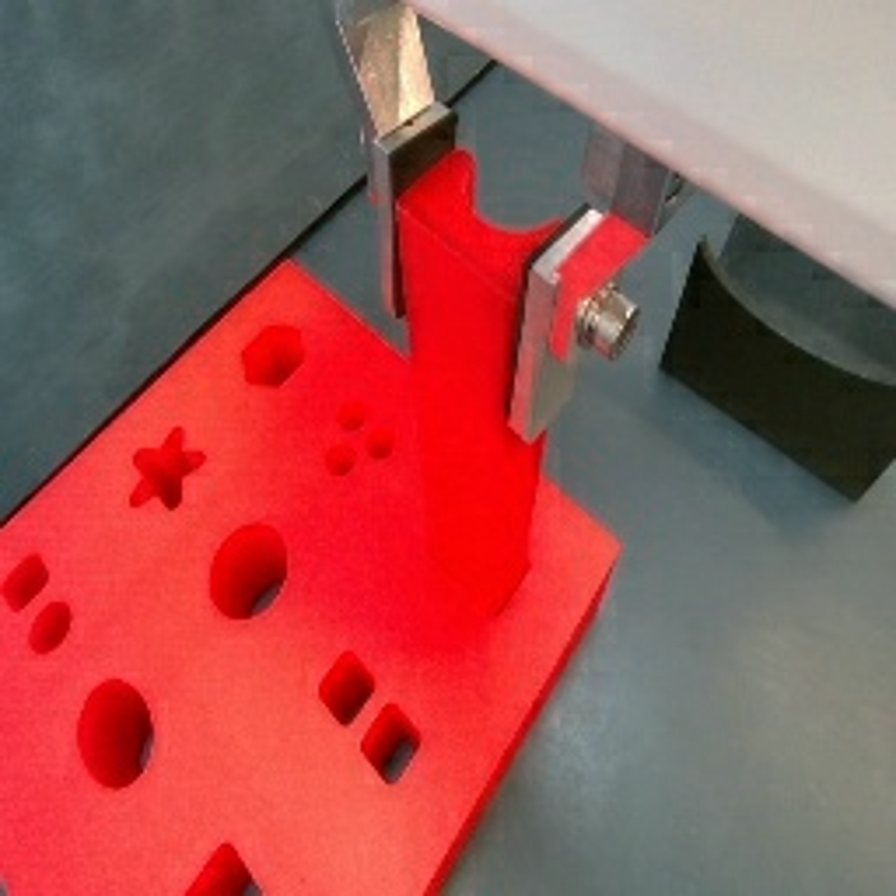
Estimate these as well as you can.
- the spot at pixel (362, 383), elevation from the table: 4.8 cm
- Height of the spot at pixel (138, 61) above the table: 9.7 cm
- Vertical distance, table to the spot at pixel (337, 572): 4.8 cm
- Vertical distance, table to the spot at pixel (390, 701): 4.8 cm
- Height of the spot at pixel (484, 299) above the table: 17.8 cm
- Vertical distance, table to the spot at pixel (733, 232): 2.1 cm
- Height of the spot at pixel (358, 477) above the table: 4.8 cm
